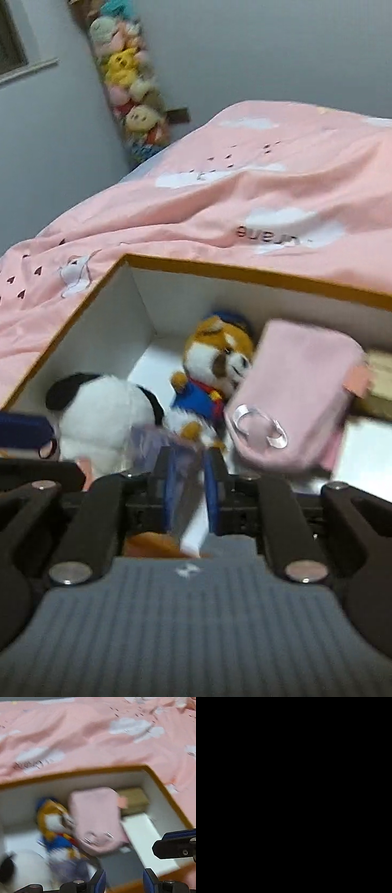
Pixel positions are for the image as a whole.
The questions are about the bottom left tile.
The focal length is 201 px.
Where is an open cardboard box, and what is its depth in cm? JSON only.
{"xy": [156, 782], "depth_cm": 36.8}
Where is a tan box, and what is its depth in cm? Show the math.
Position in the image: (133, 799)
Opposite edges: (131, 788), (136, 813)
Apparent size = sqrt((136 - 131)**2 + (813 - 788)**2) = 25 px
Physical size ~ 5.3 cm
Depth = focal length * physical size / apparent size = 201 * 5.3 / 25 = 42.6 cm
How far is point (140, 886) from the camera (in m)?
0.24
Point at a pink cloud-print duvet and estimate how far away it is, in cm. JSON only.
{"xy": [97, 734], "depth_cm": 58.4}
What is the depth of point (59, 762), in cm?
46.7
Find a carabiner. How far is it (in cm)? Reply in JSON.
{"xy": [91, 840], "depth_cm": 32.0}
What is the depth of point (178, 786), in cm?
49.8
